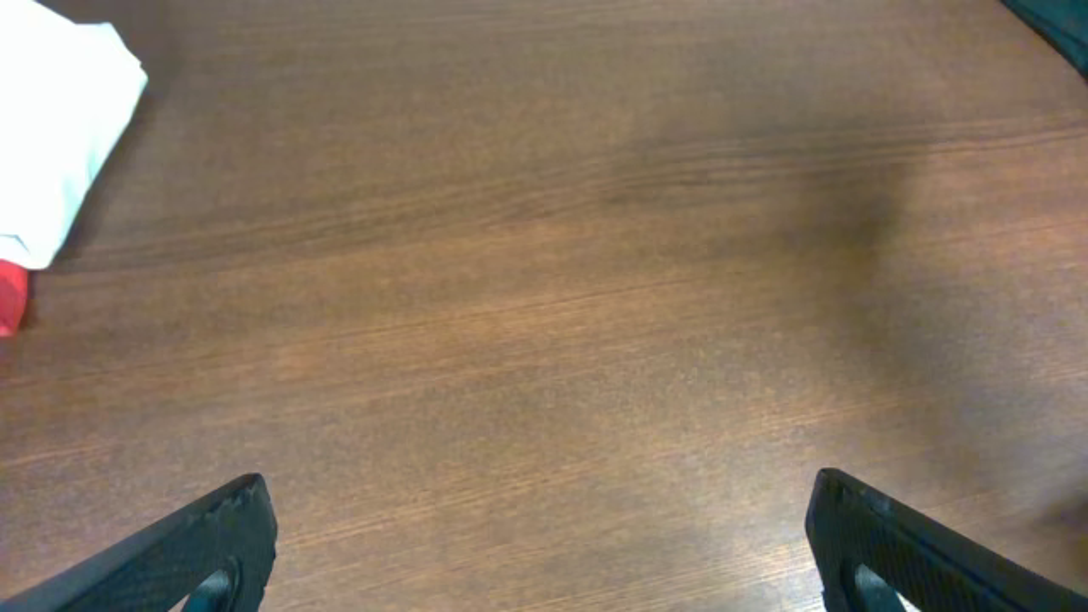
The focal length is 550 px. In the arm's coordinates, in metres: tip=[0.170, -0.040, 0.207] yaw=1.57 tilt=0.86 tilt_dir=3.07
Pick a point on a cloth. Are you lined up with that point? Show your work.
Cloth: pixel (73, 79)
Spot straight below the gripper: (507, 526)
Offset right in the image ≈ -0.271 m
Offset up in the image ≈ 0.248 m
Image right, in the arm's axes = (cos(yaw), sin(yaw)) = (cos(1.57), sin(1.57)) = (0.001, 1.000)
Image up, in the arm's axes = (-sin(yaw), cos(yaw)) = (-1.000, 0.001)
Move = offset right × image right + offset up × image up = -0.271 × (0.001, 1.000) + 0.248 × (-1.000, 0.001) = (-0.248, -0.271) m
New position = tip + move = (0.170, -0.040) + (-0.248, -0.271) = (-0.078, -0.311) m
Length of the move = √((-0.248)² + (-0.271)²) = 0.367 m
Lined up (within 0.02 m)? 0.367 ≥ 0.02, so no
